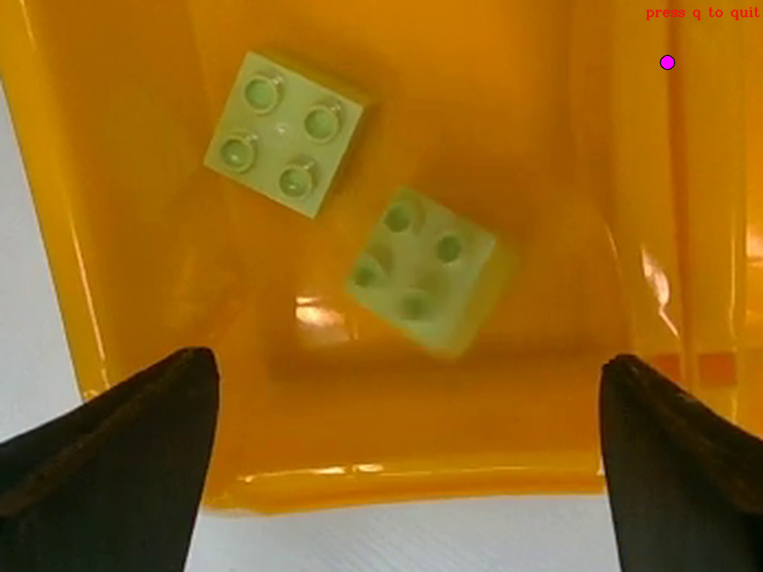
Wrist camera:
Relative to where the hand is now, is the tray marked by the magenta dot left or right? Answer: right
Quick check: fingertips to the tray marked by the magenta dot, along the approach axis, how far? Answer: 0.038 m
